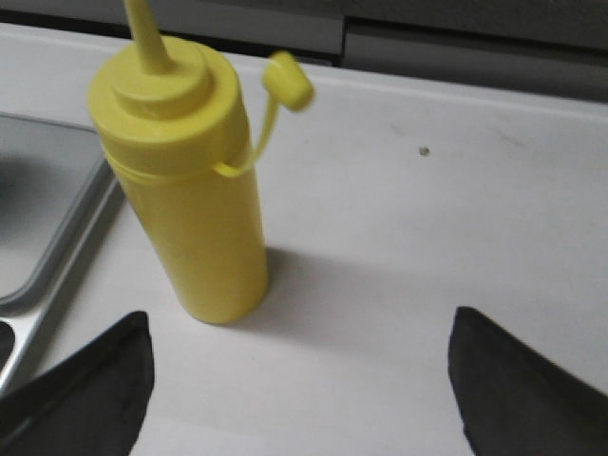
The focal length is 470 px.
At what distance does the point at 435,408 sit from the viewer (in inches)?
10.87

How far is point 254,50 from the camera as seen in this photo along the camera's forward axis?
1.564 ft

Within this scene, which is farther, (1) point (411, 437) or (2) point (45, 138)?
(2) point (45, 138)

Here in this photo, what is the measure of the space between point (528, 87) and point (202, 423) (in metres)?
0.405

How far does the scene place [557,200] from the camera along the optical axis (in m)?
0.367

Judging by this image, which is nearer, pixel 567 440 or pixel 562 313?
pixel 567 440

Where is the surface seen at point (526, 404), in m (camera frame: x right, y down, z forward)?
(0.039, 0.032, 0.081)

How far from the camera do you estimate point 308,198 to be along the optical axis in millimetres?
367

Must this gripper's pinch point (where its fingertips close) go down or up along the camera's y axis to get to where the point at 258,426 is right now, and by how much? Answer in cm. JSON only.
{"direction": "down", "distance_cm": 8.7}

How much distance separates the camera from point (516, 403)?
8.5 centimetres

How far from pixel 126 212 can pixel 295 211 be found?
12.7 cm

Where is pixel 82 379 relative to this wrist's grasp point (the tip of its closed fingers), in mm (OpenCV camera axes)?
(-41, -4, -35)

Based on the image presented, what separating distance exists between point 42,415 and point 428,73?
452mm

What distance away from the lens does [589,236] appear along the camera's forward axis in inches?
13.72

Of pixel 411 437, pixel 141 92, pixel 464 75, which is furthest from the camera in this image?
pixel 464 75

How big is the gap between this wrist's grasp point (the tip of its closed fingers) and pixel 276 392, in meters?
0.179

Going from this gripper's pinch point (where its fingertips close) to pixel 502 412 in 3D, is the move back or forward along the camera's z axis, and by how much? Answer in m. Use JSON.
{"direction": "back", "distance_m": 0.026}

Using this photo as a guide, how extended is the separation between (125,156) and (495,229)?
0.275 m

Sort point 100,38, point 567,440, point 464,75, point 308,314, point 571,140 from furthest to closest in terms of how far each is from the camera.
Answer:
point 100,38
point 464,75
point 571,140
point 308,314
point 567,440

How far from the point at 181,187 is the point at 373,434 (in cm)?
17.9

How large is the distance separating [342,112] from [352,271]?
0.536 feet

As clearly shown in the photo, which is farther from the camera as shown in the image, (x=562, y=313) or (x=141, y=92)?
(x=562, y=313)

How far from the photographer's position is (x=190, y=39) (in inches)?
18.88

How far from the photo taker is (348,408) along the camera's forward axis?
0.275 metres

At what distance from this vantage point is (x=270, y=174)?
0.381 meters

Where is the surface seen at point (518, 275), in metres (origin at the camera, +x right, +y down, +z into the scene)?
(0.151, 0.041, 0.328)

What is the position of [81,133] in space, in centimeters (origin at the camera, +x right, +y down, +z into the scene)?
(-16.4, -6.2, 35.2)
